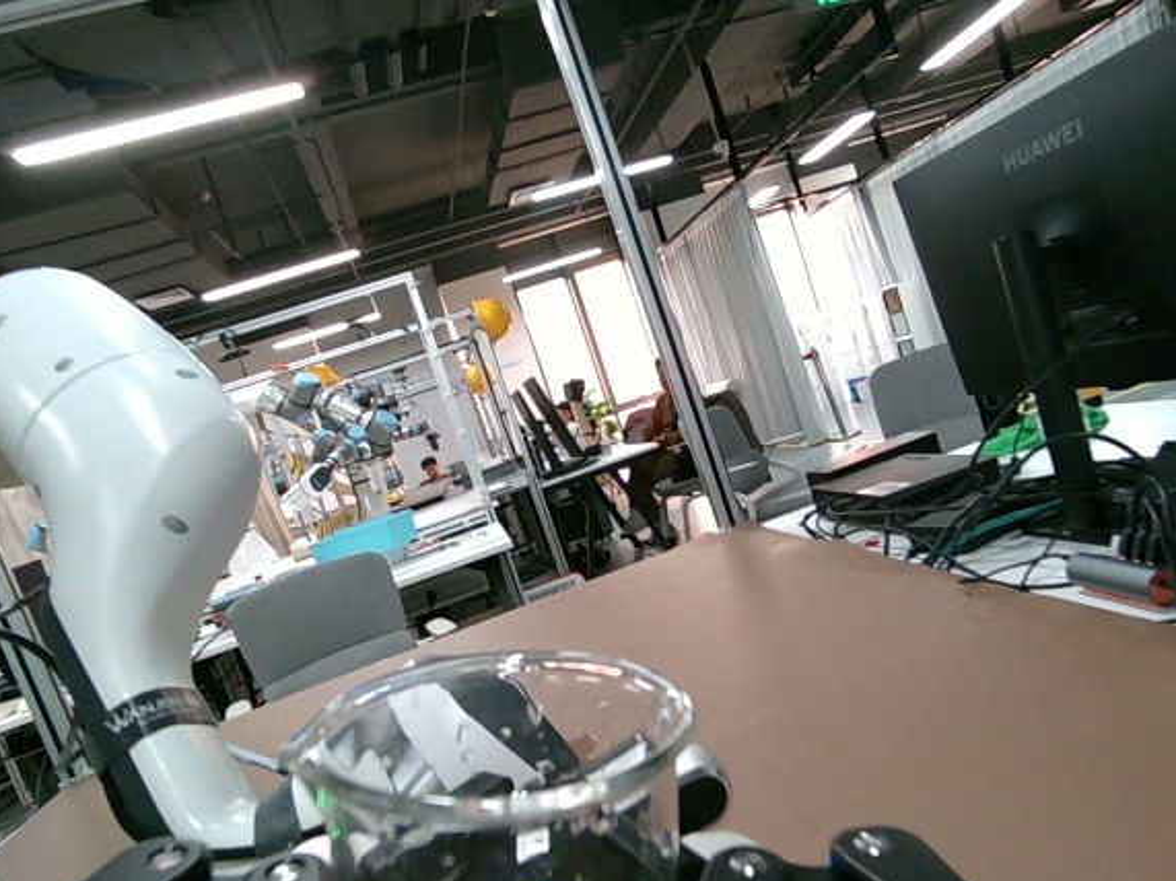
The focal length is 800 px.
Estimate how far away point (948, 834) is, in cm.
45.0
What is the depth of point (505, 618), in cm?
135.0
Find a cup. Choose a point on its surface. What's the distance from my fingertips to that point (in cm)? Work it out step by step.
Where the fingertips would meet: pixel (537, 787), depth ≈ 16.4 cm
Cup: pixel (559, 756), depth ≈ 13.5 cm
Ahead = object depth − fingertip depth = 13.5 − 16.4 = -2.9 cm
Right of the fingertips ≈ 0.6 cm
Down from the fingertips ≈ -1.6 cm
Total distance = √(ahead² + right² + down²) = √((-2.9)² + 0.6² + (-1.6)²) = 3.4 cm
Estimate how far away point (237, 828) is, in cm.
35.2
